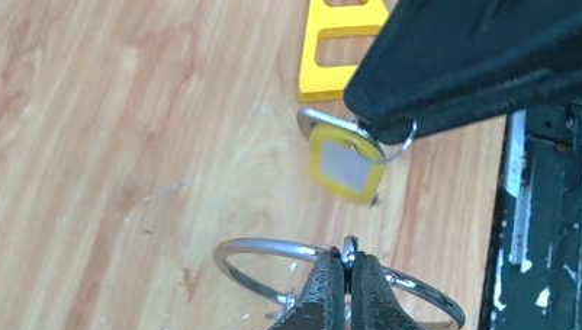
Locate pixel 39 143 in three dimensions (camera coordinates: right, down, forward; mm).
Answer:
(-176, -15, 463)

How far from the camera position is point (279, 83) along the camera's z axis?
49.1cm

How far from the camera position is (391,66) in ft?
0.493

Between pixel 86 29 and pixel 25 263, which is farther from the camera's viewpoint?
pixel 86 29

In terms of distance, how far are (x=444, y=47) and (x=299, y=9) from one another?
38.7 centimetres

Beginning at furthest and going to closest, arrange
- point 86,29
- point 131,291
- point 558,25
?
1. point 86,29
2. point 131,291
3. point 558,25

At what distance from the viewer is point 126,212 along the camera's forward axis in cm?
44.8

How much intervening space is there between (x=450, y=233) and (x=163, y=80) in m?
0.244

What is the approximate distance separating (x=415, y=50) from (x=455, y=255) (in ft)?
1.079

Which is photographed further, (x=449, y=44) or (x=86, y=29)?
(x=86, y=29)

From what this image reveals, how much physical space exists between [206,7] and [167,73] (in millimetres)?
65

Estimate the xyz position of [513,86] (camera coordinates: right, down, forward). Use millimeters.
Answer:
(51, -18, 139)

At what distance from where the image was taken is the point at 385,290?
11.6 cm

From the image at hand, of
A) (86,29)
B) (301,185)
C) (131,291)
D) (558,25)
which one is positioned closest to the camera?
(558,25)

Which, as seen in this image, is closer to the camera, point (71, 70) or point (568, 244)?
point (568, 244)

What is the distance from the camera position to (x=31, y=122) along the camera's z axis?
468 millimetres

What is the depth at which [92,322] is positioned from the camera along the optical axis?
16.58 inches

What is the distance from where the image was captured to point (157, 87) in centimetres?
48.4

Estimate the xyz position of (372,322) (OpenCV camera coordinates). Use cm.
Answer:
(1.3, 2.5, 9.9)

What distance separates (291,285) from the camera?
436mm

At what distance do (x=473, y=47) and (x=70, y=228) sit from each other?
36.5 cm

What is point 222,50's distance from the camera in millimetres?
499

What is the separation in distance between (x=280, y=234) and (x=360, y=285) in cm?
33.2
